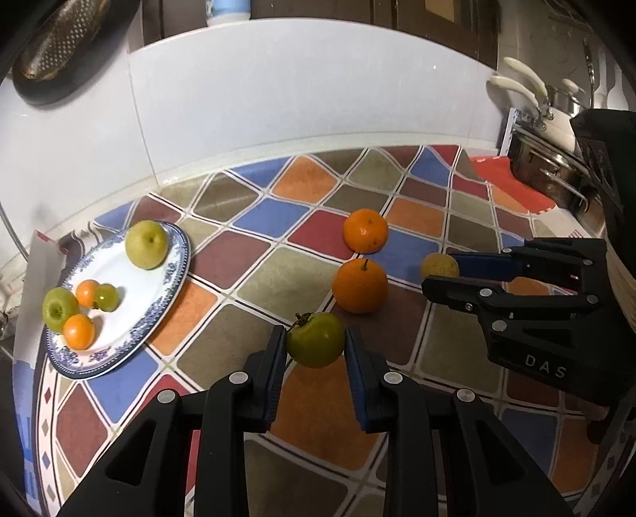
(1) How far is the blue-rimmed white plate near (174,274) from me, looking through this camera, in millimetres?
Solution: 199 millimetres
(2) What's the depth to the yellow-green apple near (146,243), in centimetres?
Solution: 19.6 centimetres
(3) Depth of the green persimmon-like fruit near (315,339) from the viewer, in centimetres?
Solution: 11.0 centimetres
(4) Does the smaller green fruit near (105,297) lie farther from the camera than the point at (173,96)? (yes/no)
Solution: No
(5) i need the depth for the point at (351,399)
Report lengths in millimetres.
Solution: 135 millimetres
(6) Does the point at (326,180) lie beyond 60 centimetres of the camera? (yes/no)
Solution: No
